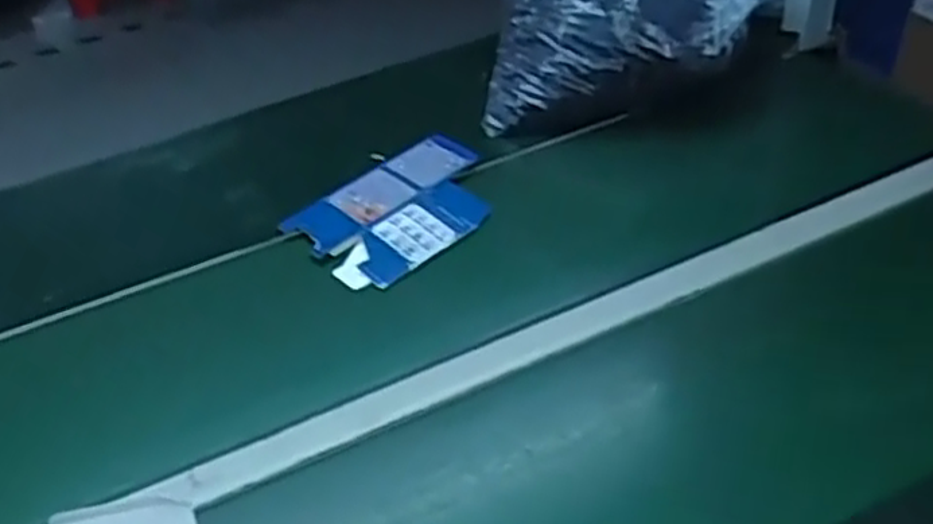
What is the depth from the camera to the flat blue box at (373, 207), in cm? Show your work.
Edges: (314, 254), (478, 158)
Actual size across the line of sight ≈ 21.0 cm
Size in the image = √((478 - 314)² + (254 - 158)²) = 190 px
Focal length ≈ 900 px
Distance = focal length · actual size / size in the image = 900 · 21.0 / 190 = 99.5 cm
